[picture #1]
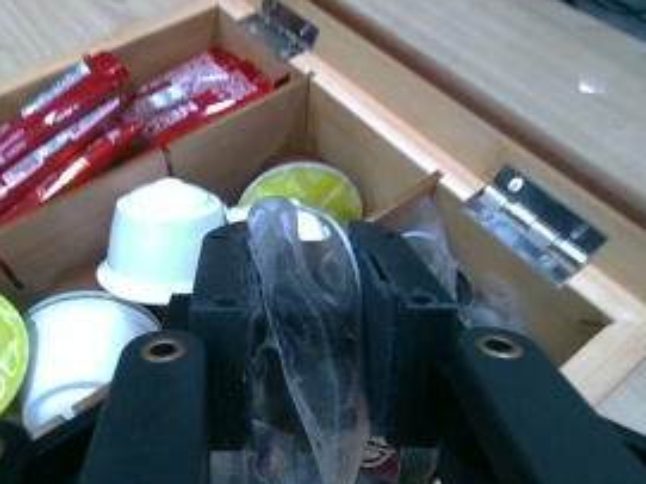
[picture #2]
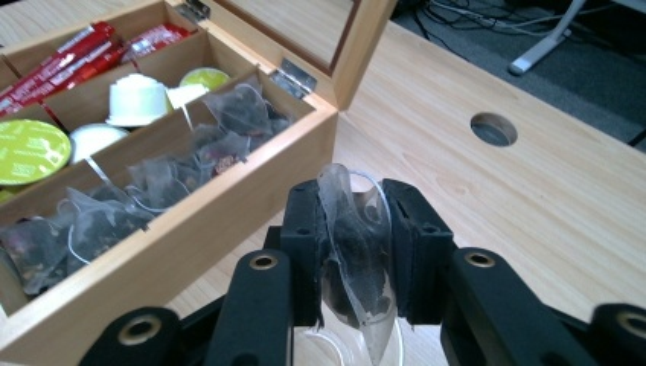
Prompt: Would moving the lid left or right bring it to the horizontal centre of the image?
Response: right

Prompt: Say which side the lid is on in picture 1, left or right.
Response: right

